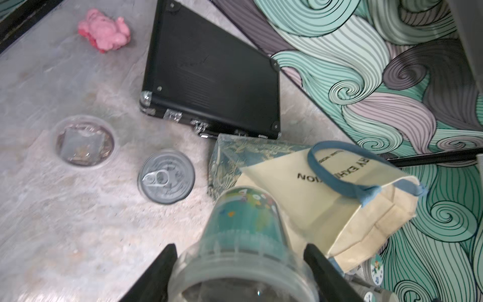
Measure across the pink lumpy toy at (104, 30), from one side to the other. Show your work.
Actual size ≈ 5.3 cm
Opposite edges: (92, 46), (114, 19)
Size in pixels = √((114 - 92)² + (46 - 19)²) = 35 px
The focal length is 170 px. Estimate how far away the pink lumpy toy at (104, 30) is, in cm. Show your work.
Distance = focal length × actual size / size in pixels = 170 × 5.3 / 35 = 25.7 cm
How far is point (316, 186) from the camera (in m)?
0.23
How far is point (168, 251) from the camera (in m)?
0.09
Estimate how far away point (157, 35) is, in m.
0.28
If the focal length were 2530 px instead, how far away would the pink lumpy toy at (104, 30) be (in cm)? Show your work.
Distance = focal length × actual size / size in pixels = 2530 × 5.3 / 35 = 383.1 cm
